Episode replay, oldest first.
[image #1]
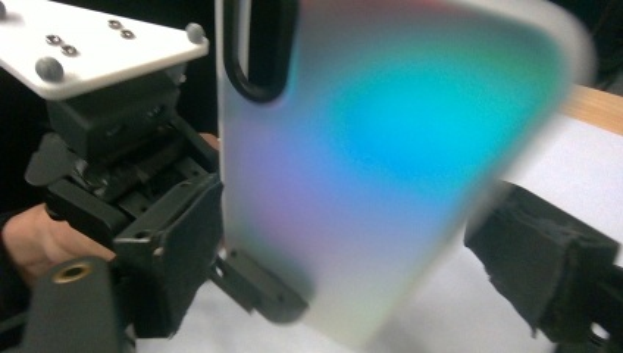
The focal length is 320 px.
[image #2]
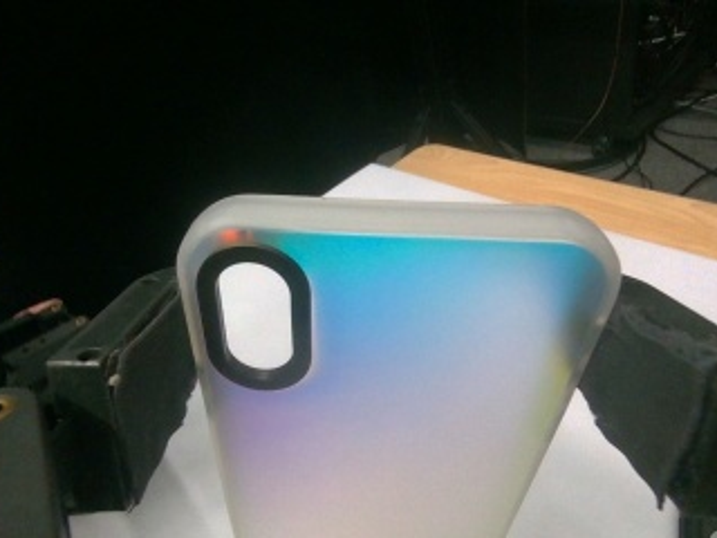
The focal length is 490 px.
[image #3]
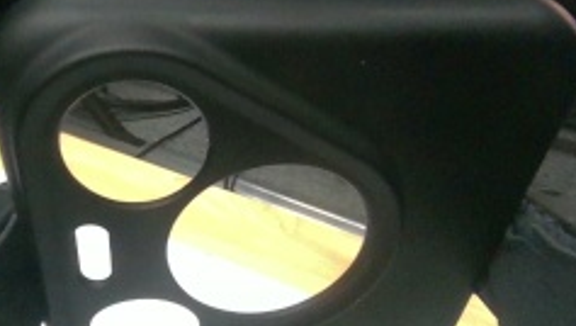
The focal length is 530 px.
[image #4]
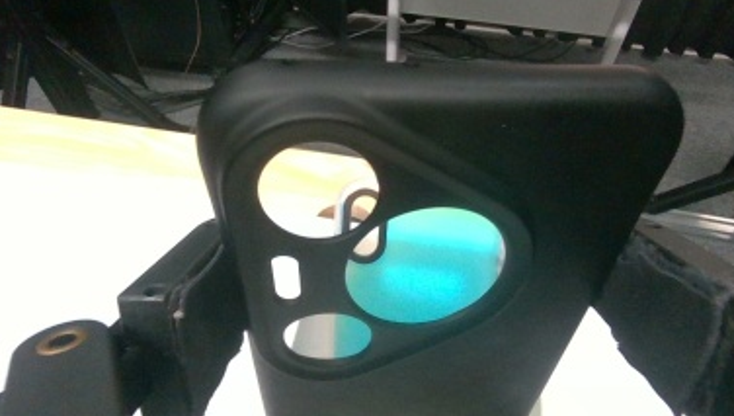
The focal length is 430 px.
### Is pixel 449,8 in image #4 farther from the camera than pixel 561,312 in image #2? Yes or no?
yes

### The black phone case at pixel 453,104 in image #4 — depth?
61 mm

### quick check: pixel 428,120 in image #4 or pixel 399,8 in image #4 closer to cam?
pixel 428,120 in image #4

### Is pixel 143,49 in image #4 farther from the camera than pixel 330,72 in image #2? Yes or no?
yes

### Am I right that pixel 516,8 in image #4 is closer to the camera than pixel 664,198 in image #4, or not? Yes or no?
no

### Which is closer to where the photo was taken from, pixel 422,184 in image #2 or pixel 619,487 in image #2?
pixel 619,487 in image #2

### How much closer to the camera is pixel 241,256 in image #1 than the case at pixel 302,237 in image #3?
321 mm

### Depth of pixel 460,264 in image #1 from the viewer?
262 mm

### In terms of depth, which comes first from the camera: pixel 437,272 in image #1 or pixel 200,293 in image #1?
pixel 437,272 in image #1

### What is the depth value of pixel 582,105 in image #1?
389 mm

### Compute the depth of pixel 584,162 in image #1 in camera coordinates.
306 mm

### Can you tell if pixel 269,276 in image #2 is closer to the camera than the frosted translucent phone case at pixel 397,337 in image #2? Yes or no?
no

